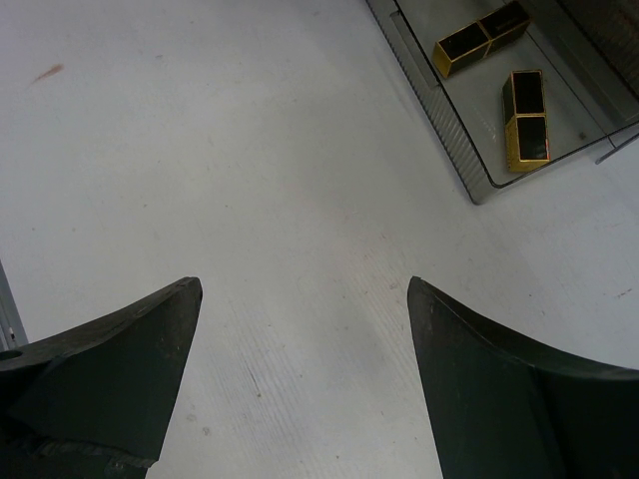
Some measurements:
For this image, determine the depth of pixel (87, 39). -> It's 37cm away.
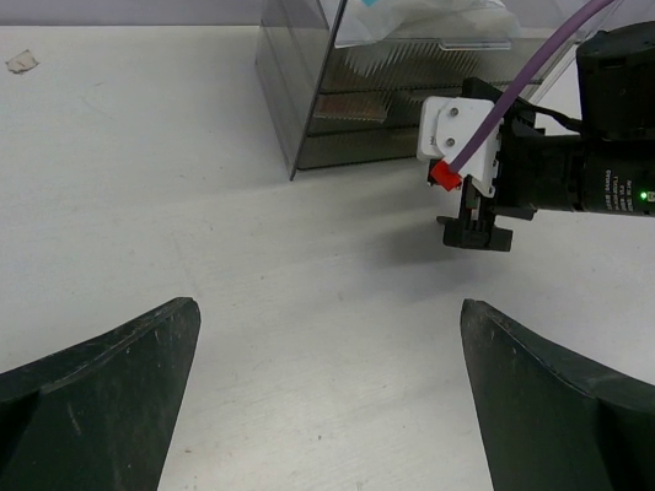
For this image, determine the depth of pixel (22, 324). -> It's 35cm away.
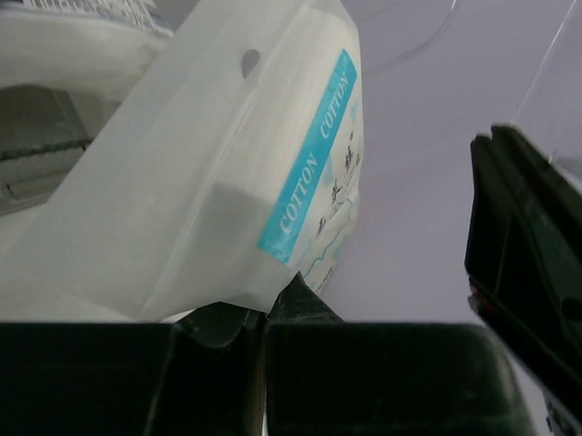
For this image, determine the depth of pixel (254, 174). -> It's 10cm away.
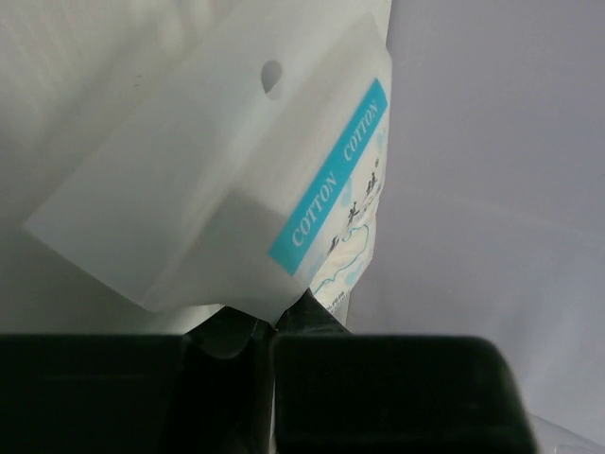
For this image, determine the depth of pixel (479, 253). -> It's 34cm away.
